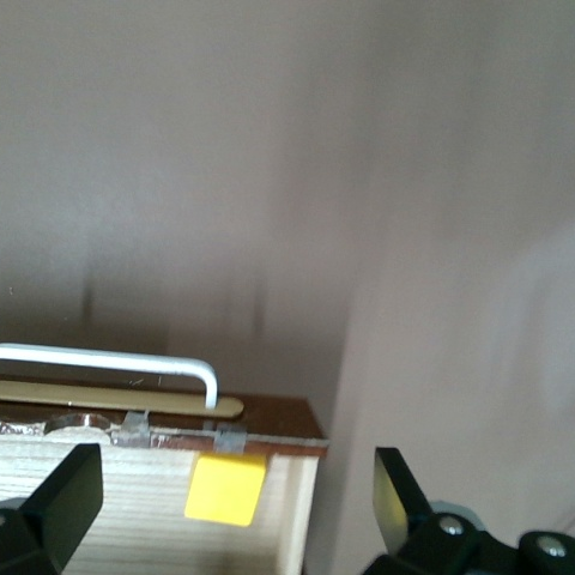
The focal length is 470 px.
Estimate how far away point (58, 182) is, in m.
0.423
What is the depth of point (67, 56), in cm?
40.1
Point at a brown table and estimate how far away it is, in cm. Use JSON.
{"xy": [291, 418], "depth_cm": 32.7}
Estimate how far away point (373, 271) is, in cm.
47.2
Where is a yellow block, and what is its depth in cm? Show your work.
Location: (225, 489)
Edge pixels: (189, 481), (260, 492)
Size in pixels = sqrt((260 - 189)^2 + (492 - 481)^2) = 72 px
Physical size: about 5.1 cm
Depth = focal length * physical size / size in pixels = 470 * 5.1 / 72 = 33.3 cm
